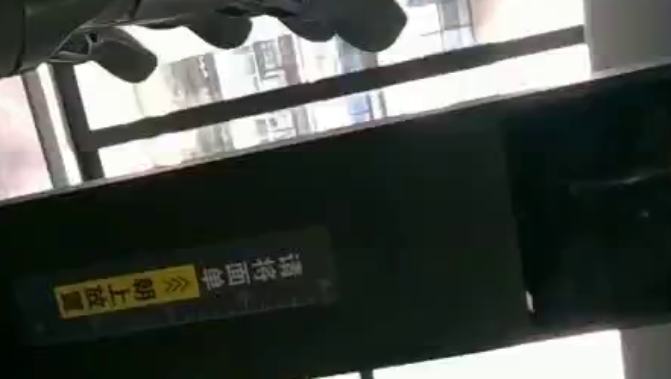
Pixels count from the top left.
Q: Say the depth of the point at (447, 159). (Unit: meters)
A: Roughly 0.374m from the viewpoint.
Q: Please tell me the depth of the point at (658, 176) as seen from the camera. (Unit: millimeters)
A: The point at (658, 176) sits about 379mm away.
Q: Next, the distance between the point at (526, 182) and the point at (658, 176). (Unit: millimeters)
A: I get 68mm.
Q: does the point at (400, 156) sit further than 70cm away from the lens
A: Nope
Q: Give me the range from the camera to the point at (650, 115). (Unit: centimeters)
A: It's about 37.3cm away.
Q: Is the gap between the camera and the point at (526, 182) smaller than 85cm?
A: Yep
